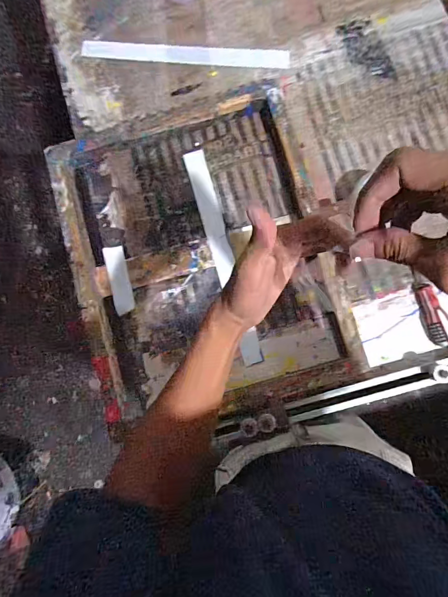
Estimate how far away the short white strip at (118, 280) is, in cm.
69.4
